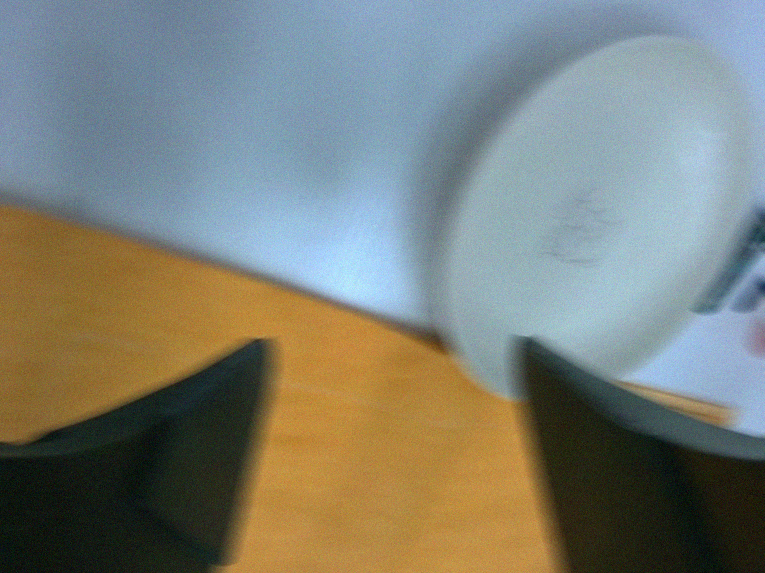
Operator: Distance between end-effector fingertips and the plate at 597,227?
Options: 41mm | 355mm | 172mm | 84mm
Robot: 172mm
